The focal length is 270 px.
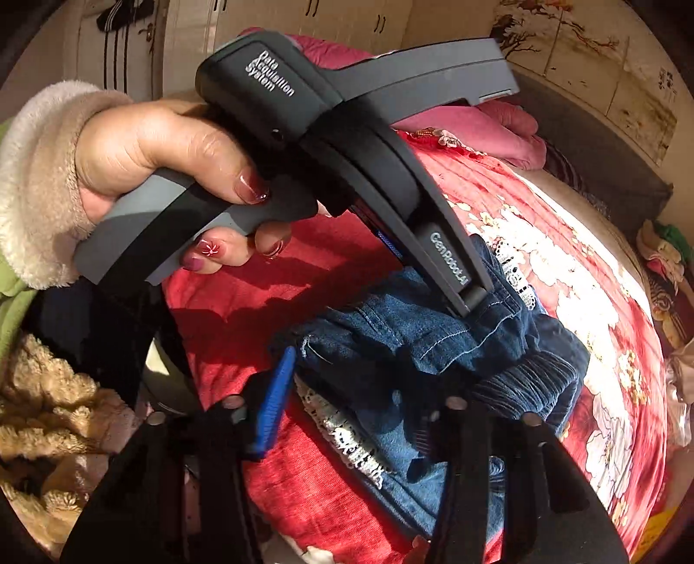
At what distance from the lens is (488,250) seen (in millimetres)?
187

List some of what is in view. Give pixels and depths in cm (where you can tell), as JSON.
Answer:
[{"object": "pants", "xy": [416, 347], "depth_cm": 13.3}, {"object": "beige fluffy blanket", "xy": [47, 416]}]

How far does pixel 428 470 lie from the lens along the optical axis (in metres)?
0.107

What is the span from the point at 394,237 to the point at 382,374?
0.256 feet

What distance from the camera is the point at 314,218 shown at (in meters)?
0.255

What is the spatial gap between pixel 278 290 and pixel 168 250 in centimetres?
11.0

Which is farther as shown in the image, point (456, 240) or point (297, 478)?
point (297, 478)

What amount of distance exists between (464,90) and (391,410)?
14.2cm

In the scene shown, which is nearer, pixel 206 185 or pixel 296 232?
pixel 206 185

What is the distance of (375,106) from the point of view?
6.6cm

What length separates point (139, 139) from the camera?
0.064 metres

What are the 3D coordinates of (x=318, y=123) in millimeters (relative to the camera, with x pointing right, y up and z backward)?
(-7, 44, -62)

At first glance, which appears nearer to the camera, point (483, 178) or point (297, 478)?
point (297, 478)

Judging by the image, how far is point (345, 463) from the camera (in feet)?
0.420

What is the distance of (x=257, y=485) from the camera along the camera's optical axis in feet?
0.444

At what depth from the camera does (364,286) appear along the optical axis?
8.26 inches

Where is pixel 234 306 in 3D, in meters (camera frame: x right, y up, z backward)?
(-0.084, -0.016, -0.192)

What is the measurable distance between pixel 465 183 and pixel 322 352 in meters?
0.394
